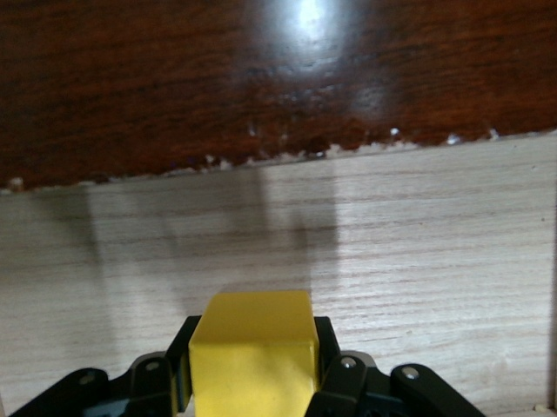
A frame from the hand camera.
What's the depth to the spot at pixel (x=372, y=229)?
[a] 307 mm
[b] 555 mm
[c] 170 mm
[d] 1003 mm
c
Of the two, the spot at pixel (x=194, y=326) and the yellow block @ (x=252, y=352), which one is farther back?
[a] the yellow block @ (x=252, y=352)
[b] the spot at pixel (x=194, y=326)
b
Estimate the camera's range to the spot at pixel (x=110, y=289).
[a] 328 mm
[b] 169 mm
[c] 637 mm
b
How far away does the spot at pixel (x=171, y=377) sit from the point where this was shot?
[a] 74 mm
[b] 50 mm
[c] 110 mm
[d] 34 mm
c
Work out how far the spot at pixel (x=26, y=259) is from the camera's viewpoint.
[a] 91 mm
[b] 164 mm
b
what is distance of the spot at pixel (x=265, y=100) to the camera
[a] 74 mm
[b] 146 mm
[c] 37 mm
a
